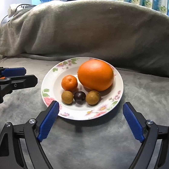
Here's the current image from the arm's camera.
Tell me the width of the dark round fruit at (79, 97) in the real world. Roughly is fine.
roughly 23 mm

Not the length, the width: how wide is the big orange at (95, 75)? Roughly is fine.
roughly 76 mm

